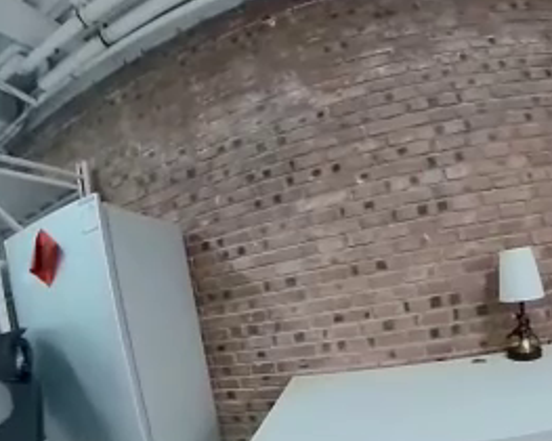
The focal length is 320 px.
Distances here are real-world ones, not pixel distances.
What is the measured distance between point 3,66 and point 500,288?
253.5cm

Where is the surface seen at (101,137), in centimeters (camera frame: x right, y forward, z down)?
(-94.2, 161.9, -50.2)

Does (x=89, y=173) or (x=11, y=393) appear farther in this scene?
(x=89, y=173)

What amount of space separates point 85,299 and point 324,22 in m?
1.528

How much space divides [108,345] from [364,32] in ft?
5.275

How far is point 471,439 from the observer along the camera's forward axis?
1.871ft

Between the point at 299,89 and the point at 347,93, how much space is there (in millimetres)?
205

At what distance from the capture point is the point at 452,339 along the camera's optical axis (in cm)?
113.8

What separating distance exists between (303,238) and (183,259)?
515 millimetres

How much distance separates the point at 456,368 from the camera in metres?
1.014

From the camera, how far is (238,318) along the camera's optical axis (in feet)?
4.346

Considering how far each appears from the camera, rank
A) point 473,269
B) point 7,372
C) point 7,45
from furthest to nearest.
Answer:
1. point 7,45
2. point 473,269
3. point 7,372

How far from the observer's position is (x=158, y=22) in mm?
1410

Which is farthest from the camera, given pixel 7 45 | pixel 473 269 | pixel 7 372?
pixel 7 45

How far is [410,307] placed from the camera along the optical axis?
1191 millimetres

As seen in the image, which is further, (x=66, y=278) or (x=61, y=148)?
(x=61, y=148)

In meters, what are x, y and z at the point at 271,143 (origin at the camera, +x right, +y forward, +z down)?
(-0.014, 1.401, -0.332)

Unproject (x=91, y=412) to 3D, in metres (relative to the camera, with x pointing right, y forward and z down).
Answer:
(-0.578, 0.762, 0.595)

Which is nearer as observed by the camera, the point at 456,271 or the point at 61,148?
the point at 456,271

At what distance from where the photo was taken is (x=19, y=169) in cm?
121.1

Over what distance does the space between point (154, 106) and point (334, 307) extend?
1312 millimetres

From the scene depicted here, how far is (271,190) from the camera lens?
1.371 meters

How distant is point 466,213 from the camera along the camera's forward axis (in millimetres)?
1201
